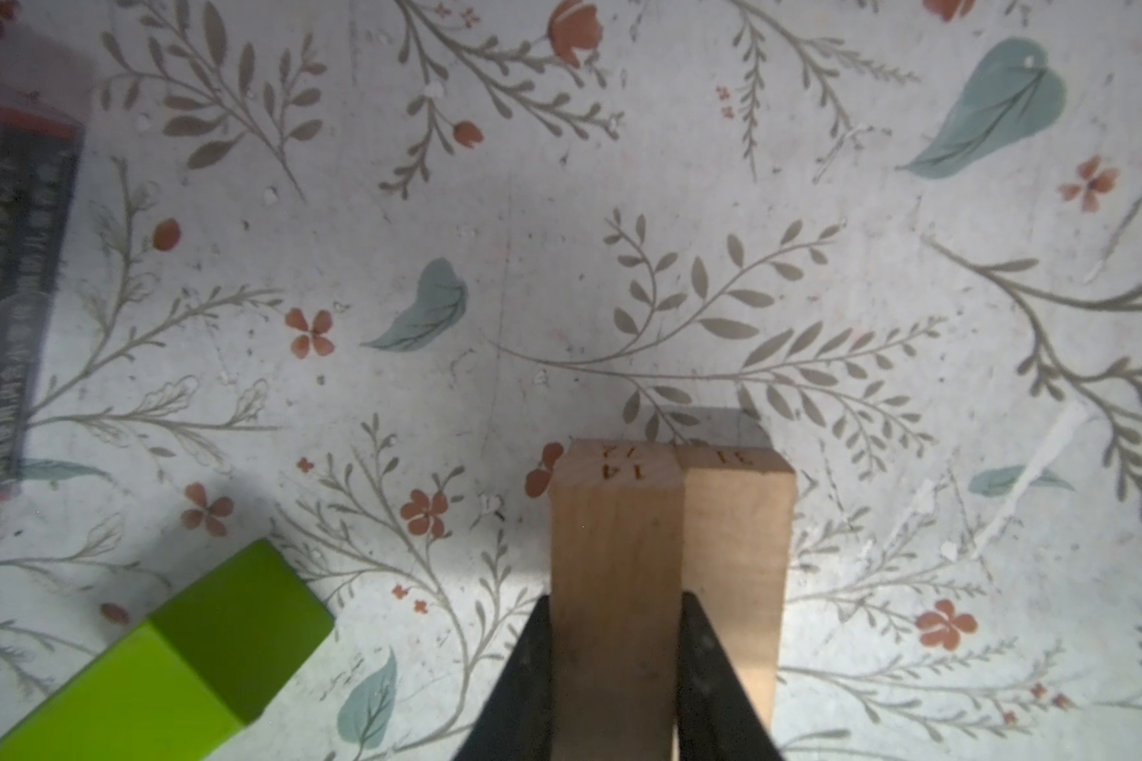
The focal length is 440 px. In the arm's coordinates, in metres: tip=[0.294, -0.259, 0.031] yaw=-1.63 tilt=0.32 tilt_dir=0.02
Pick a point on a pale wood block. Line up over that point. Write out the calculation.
Pale wood block: pixel (616, 486)
Where the gripper would land: (611, 624)
Error right in the picture ≈ 0.001 m
Error up in the picture ≈ 0.033 m
Picture right, in the arm's axes = (cos(yaw), sin(yaw)) = (cos(-1.63), sin(-1.63)) = (-0.059, -0.998)
Picture up, in the arm's axes = (-sin(yaw), cos(yaw)) = (0.998, -0.059)
Move = error right * picture right + error up * picture up = 0.001 * (-0.059, -0.998) + 0.033 * (0.998, -0.059) = (0.033, -0.003) m
New position = tip + move = (0.294, -0.259) + (0.033, -0.003) = (0.327, -0.262) m
Distance to move = sqrt(0.033^2 + (-0.003)^2) = 0.033 m
Lined up to begin with (within 0.02 m)? 0.033 >= 0.02, so no
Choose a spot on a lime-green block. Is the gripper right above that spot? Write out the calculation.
Lime-green block: pixel (201, 666)
Where the gripper would land: (611, 624)
Error right in the picture ≈ -0.088 m
Error up in the picture ≈ -0.008 m
Picture right, in the arm's axes = (cos(yaw), sin(yaw)) = (cos(-1.63), sin(-1.63)) = (-0.059, -0.998)
Picture up, in the arm's axes = (-sin(yaw), cos(yaw)) = (0.998, -0.059)
Move = error right * picture right + error up * picture up = -0.088 * (-0.059, -0.998) + (-0.008) * (0.998, -0.059) = (-0.003, 0.088) m
New position = tip + move = (0.294, -0.259) + (-0.003, 0.088) = (0.291, -0.171) m
Distance to move = sqrt((-0.003)^2 + 0.088^2) = 0.088 m
Lined up (within 0.02 m)? 0.088 >= 0.02, so no
